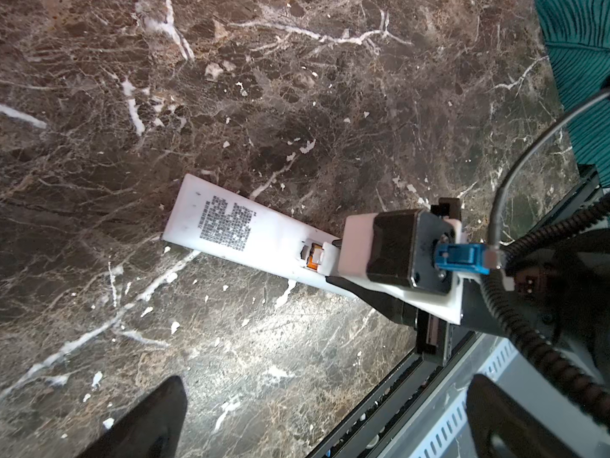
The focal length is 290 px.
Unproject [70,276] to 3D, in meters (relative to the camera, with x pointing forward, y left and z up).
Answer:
(0.208, 0.159, -0.030)

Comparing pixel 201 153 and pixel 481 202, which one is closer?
pixel 201 153

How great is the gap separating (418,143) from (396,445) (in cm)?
33.0

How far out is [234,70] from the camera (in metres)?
0.26

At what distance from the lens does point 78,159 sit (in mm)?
212

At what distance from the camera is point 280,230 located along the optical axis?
0.25 m

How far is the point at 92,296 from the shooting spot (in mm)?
212

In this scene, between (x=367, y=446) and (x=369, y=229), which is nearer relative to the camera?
(x=369, y=229)

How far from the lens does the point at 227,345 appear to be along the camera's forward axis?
0.25m

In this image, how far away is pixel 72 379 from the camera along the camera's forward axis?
20.6 centimetres

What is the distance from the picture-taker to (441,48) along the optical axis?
0.38 m

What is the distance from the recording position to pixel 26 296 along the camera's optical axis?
0.20m

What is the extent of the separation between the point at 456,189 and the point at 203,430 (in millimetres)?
378

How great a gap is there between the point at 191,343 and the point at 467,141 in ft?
1.35

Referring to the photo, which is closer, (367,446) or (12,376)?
(12,376)

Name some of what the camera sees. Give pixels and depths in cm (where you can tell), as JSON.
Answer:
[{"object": "slotted white cable duct", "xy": [438, 441]}, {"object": "battery", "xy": [312, 263], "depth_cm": 25.1}]

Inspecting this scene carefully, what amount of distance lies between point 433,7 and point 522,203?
12.16 inches

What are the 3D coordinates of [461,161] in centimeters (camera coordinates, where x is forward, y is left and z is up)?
(38.7, -22.0, 8.9)
